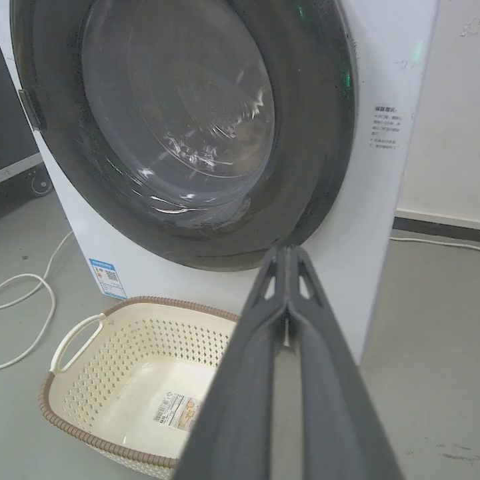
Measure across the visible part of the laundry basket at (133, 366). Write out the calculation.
Actual size: about 25.0 cm
Edge pixels: (98, 450), (162, 298)
Apparent size = sqrt((162 - 98)^2 + (450 - 298)^2) = 165 px
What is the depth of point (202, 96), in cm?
46.4
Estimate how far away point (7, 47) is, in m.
0.469
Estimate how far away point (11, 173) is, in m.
1.105
